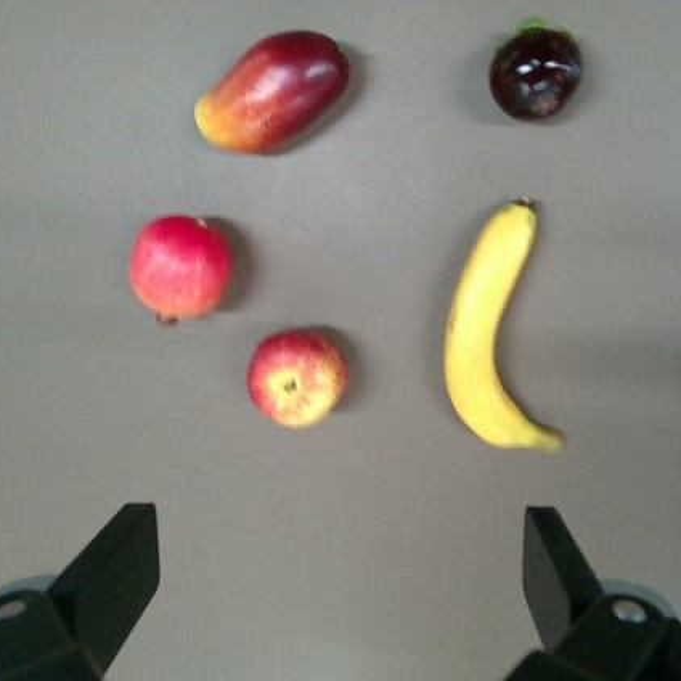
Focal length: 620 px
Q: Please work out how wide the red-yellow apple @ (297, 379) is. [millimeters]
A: ~74 millimeters.
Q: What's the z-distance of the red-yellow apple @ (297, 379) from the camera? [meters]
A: ~0.458 meters.
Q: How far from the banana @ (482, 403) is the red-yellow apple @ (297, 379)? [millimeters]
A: ~137 millimeters.
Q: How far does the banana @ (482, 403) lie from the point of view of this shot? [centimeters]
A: ~46.1 centimeters.
